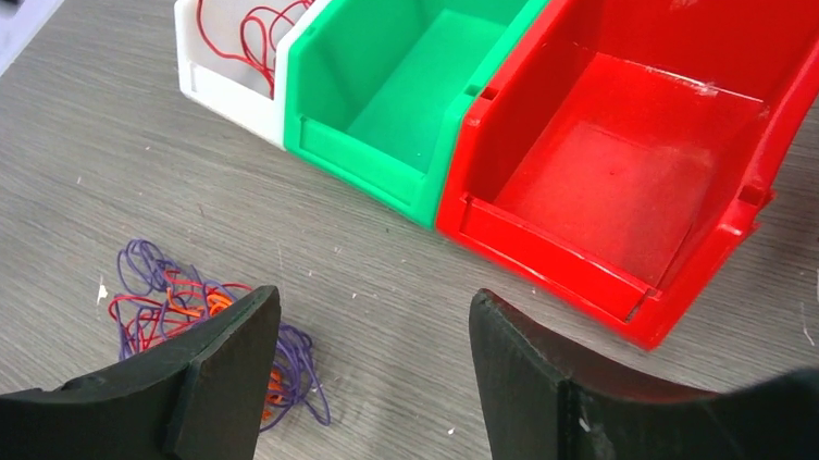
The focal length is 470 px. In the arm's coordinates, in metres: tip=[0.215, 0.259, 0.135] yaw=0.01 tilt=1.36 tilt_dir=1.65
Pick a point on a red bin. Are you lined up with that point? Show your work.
Red bin: pixel (641, 108)
Where the gripper would land if it went straight down: (441, 375)
Offset right in the picture ≈ 0.132 m
Offset up in the picture ≈ 0.148 m
Picture right, in the arm's axes = (cos(yaw), sin(yaw)) = (cos(0.01), sin(0.01)) = (1.000, 0.010)
Picture up, in the arm's axes = (-sin(yaw), cos(yaw)) = (-0.010, 1.000)
Move = offset right × picture right + offset up × picture up = 0.132 × (1.000, 0.010) + 0.148 × (-0.010, 1.000) = (0.131, 0.149) m
Target = tip + move = (0.215, 0.259) + (0.131, 0.149) = (0.346, 0.408) m
Length of the move = √(0.131² + 0.149²) = 0.198 m
Lined up (within 0.02 m)? 0.198 ≥ 0.02, so no
